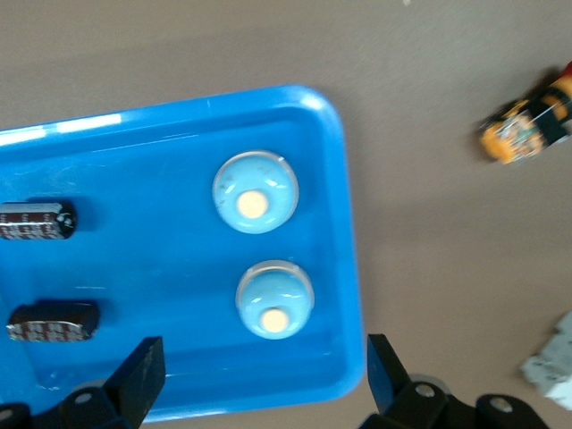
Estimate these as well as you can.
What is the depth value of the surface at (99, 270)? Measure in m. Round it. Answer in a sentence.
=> The camera is 0.30 metres from the surface at (99, 270).
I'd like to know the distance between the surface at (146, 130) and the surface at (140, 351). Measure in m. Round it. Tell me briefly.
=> Straight line: 0.16 metres.
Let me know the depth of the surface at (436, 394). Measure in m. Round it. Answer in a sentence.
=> It's roughly 0.10 metres from the lens.
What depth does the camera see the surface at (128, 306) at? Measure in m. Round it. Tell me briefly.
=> 0.31 metres, roughly.
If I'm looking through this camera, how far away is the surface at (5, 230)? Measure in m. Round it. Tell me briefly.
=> Roughly 0.25 metres.
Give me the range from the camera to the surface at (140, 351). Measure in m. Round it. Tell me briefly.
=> Somewhere near 0.13 metres.
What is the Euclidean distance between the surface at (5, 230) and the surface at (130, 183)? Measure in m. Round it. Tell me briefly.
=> Straight line: 0.09 metres.
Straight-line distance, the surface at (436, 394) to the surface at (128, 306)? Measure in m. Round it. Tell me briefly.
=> About 0.28 metres apart.
